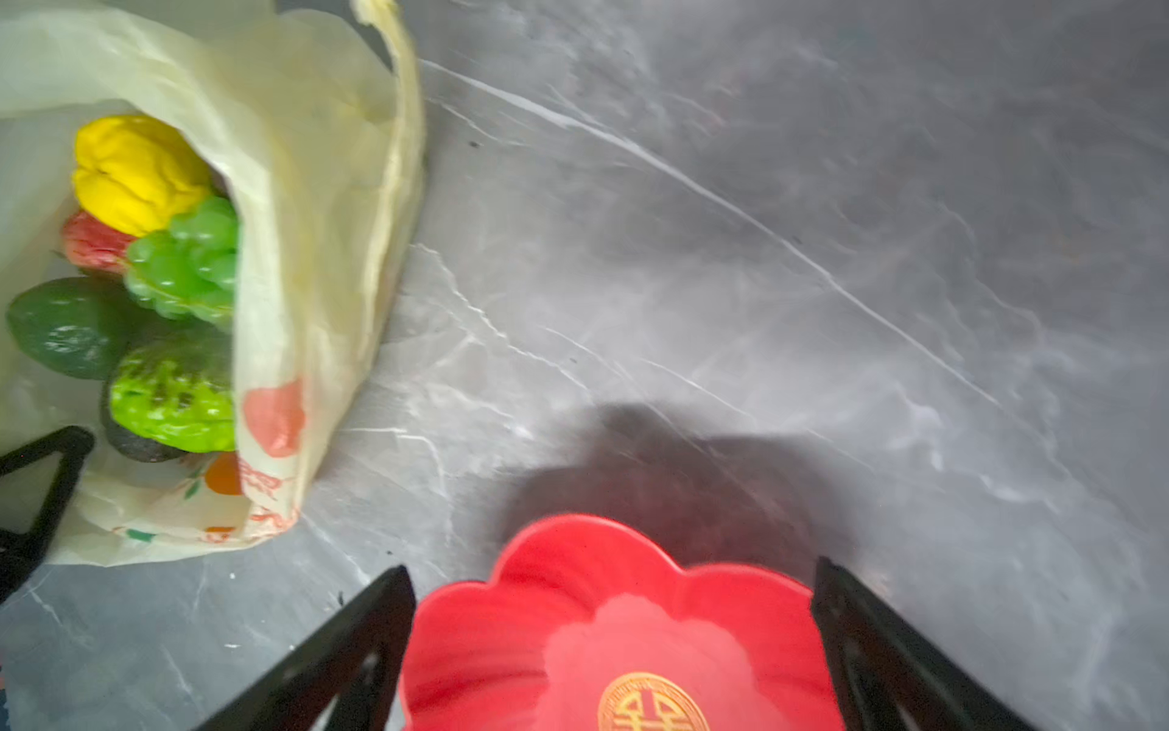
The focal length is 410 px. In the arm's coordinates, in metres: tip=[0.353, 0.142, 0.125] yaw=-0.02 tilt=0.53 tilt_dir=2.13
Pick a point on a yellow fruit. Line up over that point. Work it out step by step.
Yellow fruit: pixel (140, 176)
Spot straight below the gripper: (674, 460)
Offset right in the picture ≈ -0.271 m
Offset up in the picture ≈ 0.133 m
Picture right, in the arm's axes = (cos(yaw), sin(yaw)) = (cos(-0.02), sin(-0.02)) = (1.000, -0.020)
Picture up, in the arm's axes = (-sin(yaw), cos(yaw)) = (0.020, 1.000)
Move = offset right × picture right + offset up × picture up = -0.271 × (1.000, -0.020) + 0.133 × (0.020, 1.000) = (-0.268, 0.138) m
Target = tip + move = (0.353, 0.142) + (-0.268, 0.138) = (0.085, 0.280) m
Length of the move = √((-0.268)² + 0.138²) = 0.301 m
Lined up to begin with (within 0.02 m)? 0.301 ≥ 0.02, so no
